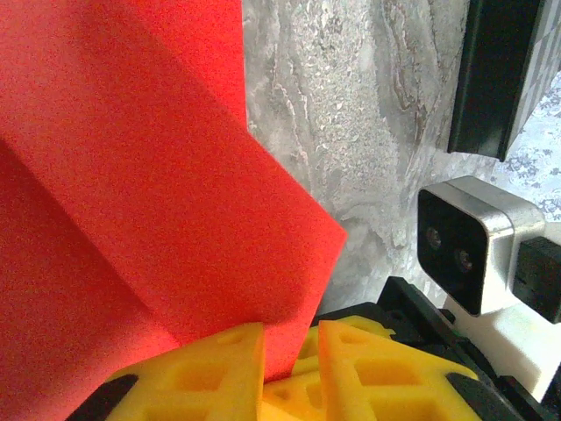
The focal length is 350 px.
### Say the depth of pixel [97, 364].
8.3 cm.

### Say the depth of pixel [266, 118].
11.0 cm.

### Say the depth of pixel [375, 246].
22.0 cm.

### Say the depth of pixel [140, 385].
6.0 cm.

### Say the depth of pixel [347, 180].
16.5 cm.

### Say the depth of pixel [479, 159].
41.7 cm.

